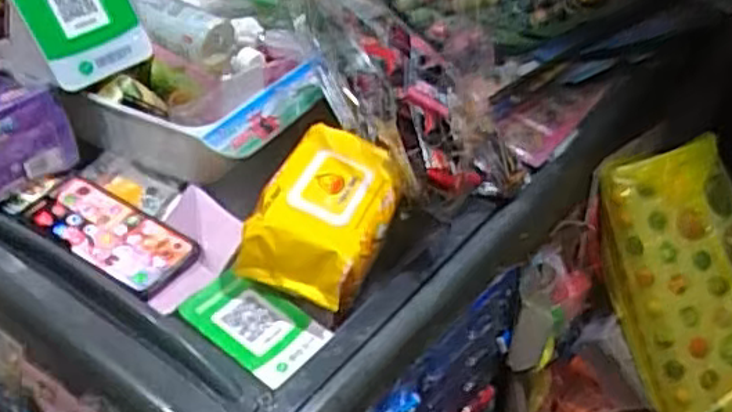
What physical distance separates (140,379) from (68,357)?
7.3 centimetres

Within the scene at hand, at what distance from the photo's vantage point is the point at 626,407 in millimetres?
1154

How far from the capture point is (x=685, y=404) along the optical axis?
104.8cm

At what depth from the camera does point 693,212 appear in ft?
3.49

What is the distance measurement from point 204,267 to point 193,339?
0.272 feet

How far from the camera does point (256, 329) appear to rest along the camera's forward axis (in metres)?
0.71

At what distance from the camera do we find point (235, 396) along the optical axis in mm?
654

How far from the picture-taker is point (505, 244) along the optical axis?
88.3 centimetres

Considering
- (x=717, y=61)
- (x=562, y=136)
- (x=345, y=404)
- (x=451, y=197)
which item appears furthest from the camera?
(x=717, y=61)

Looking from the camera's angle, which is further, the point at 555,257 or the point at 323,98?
the point at 555,257

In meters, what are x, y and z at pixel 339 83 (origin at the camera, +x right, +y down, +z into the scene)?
(-0.028, -0.130, 0.849)

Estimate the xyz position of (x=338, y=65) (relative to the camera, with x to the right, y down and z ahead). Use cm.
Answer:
(-3.0, -15.2, 86.9)

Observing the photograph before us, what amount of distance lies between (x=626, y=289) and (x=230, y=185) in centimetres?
56.0

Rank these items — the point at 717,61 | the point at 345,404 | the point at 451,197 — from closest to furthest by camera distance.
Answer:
the point at 345,404
the point at 451,197
the point at 717,61

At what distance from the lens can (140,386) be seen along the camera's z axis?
656mm

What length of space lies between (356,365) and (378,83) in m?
0.31

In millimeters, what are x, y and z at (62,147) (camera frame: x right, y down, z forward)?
(-292, -57, 789)

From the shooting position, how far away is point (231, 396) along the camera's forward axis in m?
0.65

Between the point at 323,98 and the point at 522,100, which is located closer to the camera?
the point at 323,98

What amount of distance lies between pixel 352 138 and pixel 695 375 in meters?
0.59

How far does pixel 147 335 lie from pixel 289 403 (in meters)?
0.13

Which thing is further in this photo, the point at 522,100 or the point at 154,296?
the point at 522,100

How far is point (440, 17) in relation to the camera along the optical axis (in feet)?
3.43
